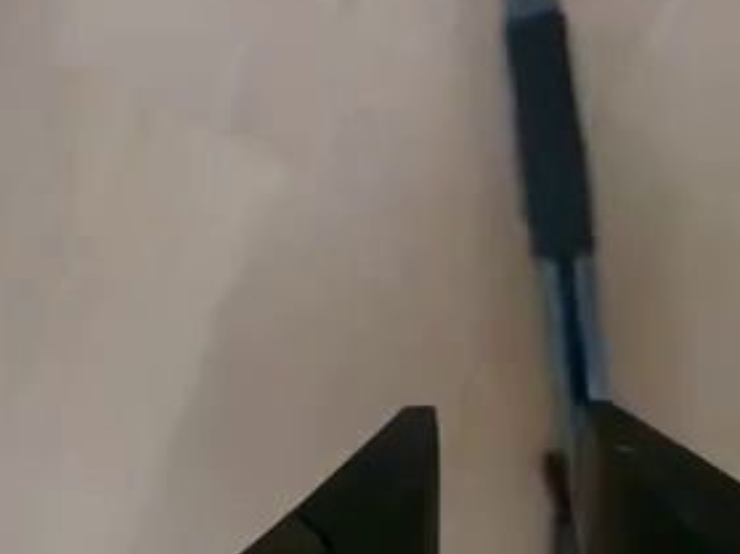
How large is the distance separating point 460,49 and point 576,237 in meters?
0.037

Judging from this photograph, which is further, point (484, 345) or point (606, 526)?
point (484, 345)

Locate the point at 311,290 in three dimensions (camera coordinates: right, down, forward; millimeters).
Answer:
(-10, 2, 149)

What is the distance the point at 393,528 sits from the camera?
0.238 feet

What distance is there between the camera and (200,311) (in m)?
0.151

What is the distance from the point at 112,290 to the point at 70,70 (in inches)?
1.52

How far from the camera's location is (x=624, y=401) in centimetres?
14.6

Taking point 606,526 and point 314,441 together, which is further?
point 314,441

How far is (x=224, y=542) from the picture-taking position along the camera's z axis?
154mm

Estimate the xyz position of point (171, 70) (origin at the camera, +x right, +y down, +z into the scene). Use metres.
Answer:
(-0.034, -0.035, 0.149)

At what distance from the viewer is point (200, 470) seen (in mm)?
153

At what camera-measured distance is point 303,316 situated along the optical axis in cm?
15.0

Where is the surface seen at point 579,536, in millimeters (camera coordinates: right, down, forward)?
(22, 27, 88)

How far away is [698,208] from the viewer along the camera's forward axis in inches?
5.61

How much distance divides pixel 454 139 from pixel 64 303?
0.243 ft

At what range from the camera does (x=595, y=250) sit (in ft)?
0.468

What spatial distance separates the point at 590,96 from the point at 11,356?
0.362 feet

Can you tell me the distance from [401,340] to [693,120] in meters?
0.062

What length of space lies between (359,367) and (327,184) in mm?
32

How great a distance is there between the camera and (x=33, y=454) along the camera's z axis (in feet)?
0.511
